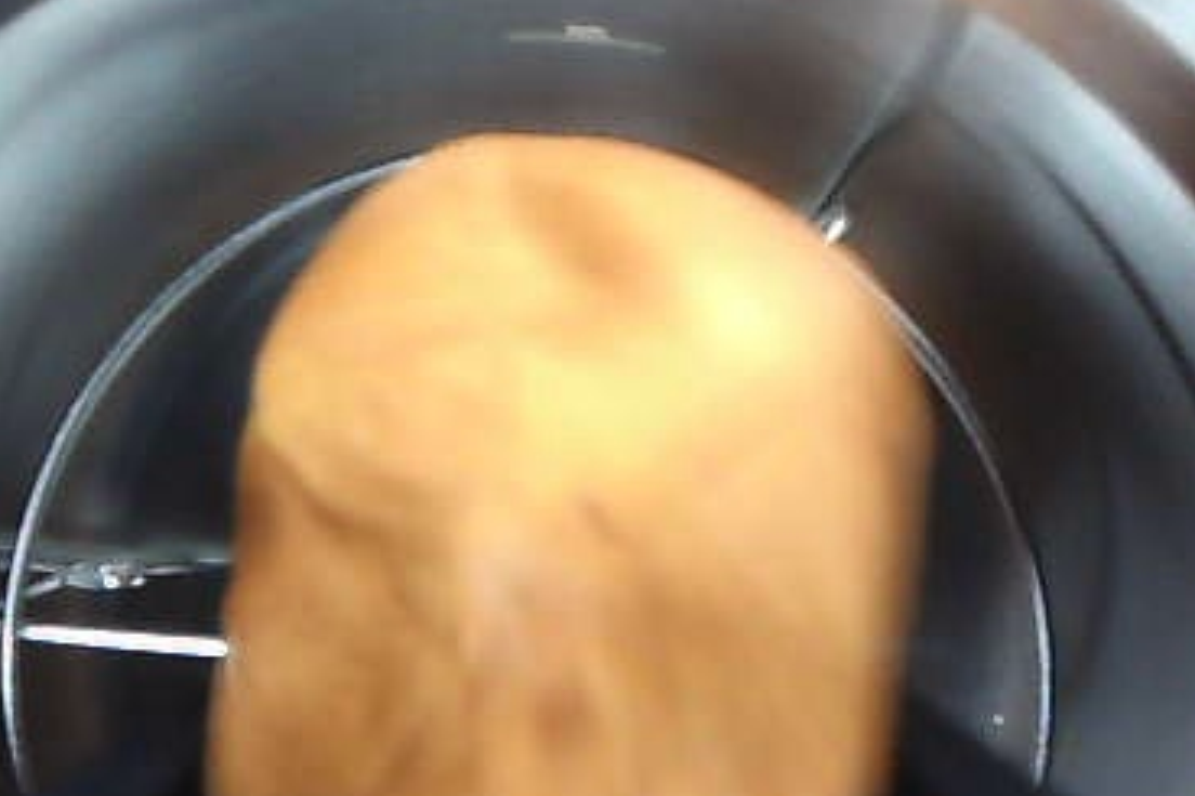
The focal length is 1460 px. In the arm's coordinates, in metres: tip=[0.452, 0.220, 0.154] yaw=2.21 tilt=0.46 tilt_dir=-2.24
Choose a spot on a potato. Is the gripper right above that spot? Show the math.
Potato: pixel (560, 638)
Spot straight below the gripper: (547, 723)
Offset right in the picture ≈ 0.005 m
Offset up in the picture ≈ 0.011 m
Picture right, in the arm's axes = (cos(yaw), sin(yaw)) = (cos(2.21), sin(2.21)) = (-0.597, 0.803)
Picture up, in the arm's axes = (-sin(yaw), cos(yaw)) = (-0.803, -0.597)
Move = offset right * picture right + offset up * picture up = 0.005 * (-0.597, 0.803) + 0.011 * (-0.803, -0.597) = (-0.012, -0.003) m
Goal = tip + move = (0.452, 0.220) + (-0.012, -0.003) = (0.440, 0.217) m
Distance to move = sqrt((-0.012)^2 + (-0.003)^2) = 0.012 m
Lined up (within 0.02 m)? 0.012 < 0.02, so yes
